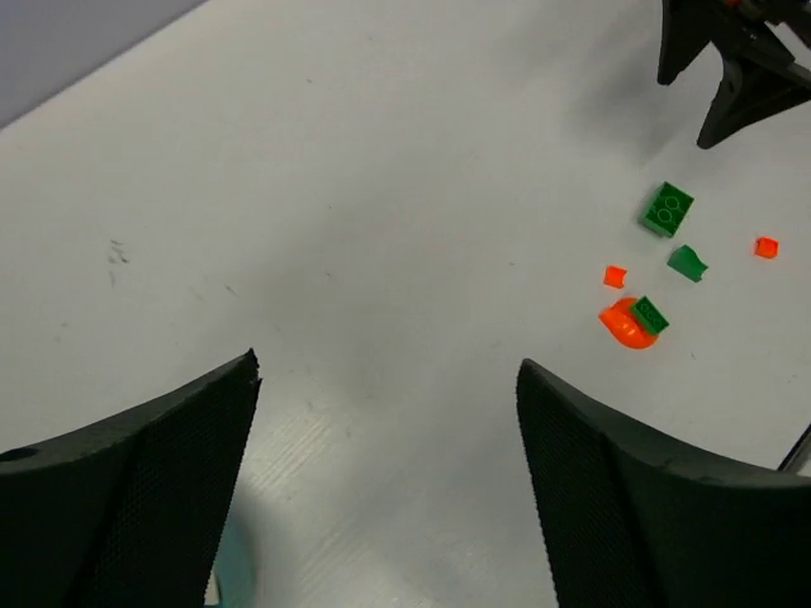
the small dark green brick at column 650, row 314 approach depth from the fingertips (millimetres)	183
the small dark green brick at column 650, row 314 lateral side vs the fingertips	right
